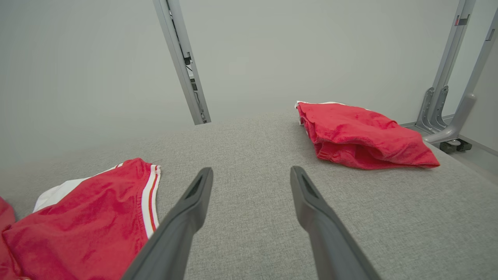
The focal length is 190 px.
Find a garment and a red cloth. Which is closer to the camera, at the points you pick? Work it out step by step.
Garment: at (78, 240), depth ≈ 18.0 cm
Red cloth: at (360, 140), depth ≈ 22.3 cm
Compare the depths: 18.0 < 22.3
Closer: garment
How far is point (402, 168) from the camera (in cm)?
22.9
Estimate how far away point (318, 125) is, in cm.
23.8
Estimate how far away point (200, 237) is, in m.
0.186
